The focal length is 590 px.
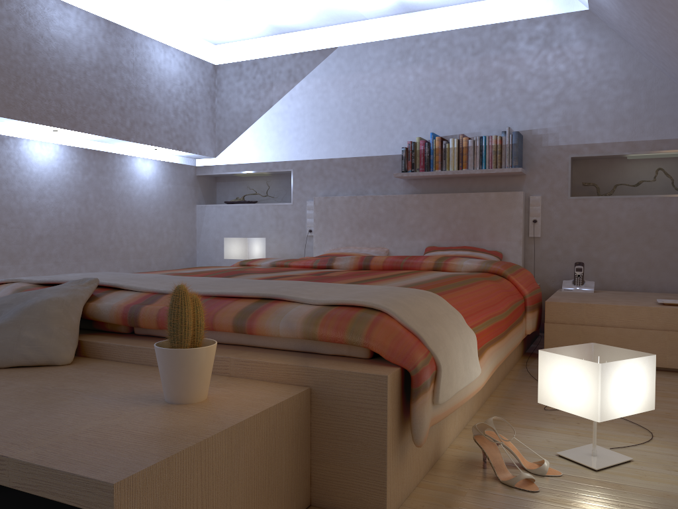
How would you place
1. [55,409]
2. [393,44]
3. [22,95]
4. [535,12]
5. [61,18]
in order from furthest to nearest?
[393,44] > [535,12] > [61,18] > [22,95] > [55,409]

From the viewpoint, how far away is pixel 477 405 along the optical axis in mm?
2295

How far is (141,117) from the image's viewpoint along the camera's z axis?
4.49 metres

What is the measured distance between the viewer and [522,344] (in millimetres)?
3328

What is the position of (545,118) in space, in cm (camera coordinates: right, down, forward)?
(144, -94, 409)

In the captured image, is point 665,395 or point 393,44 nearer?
point 665,395

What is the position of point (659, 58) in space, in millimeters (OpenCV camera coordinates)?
(1954, -1194, 3585)

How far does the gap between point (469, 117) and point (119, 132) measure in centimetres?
257

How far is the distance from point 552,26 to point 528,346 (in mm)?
2206

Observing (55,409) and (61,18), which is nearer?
(55,409)

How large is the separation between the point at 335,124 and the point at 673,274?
8.80ft

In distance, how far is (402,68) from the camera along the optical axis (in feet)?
14.8

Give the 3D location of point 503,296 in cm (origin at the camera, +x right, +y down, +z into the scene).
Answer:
(75, 19, 268)

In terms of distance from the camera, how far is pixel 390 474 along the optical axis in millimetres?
1428

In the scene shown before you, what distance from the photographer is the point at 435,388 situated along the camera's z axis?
5.10 ft

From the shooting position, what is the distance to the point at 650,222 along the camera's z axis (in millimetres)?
3826

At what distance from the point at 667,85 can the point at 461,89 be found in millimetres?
1336

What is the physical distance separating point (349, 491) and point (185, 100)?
4168 mm

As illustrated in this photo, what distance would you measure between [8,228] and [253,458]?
10.6ft

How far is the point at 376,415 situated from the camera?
1415 mm

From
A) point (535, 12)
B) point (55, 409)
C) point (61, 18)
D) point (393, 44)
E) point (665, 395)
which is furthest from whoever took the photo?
point (393, 44)

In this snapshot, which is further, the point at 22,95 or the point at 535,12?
the point at 535,12

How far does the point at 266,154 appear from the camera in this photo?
508 centimetres
